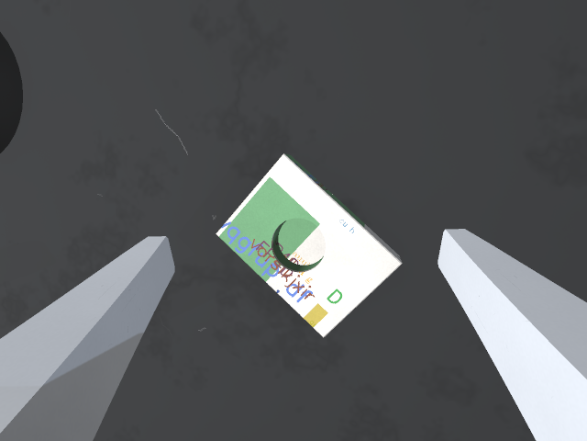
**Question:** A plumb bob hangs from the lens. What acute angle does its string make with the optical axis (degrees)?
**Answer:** 14

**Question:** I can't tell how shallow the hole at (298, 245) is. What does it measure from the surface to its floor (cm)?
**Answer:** 1.3

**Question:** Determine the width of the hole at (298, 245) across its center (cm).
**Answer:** 2.6

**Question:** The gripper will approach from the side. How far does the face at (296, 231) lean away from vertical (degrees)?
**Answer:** 90

